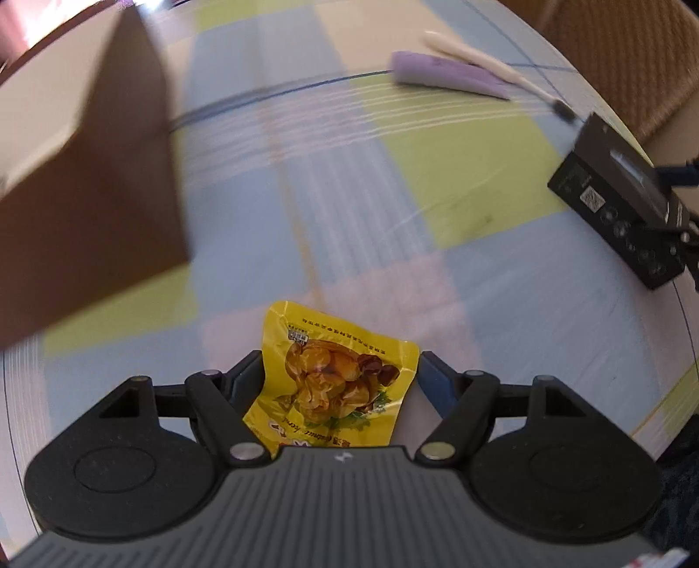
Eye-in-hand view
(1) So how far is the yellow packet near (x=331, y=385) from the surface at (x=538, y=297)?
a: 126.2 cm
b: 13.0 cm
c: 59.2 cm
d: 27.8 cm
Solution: b
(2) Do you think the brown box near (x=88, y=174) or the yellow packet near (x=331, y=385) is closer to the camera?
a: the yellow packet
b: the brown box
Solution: b
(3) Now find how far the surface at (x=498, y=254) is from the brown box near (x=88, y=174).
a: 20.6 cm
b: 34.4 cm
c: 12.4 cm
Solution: a
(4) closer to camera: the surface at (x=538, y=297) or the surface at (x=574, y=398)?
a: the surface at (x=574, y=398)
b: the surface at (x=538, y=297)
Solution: a
